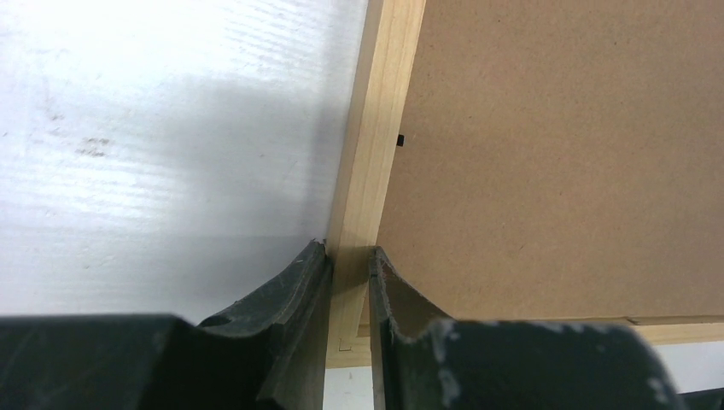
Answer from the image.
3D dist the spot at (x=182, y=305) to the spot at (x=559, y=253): 19.2 centimeters
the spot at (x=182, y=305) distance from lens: 14.3 centimeters
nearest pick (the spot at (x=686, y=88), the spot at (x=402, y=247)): The spot at (x=402, y=247)
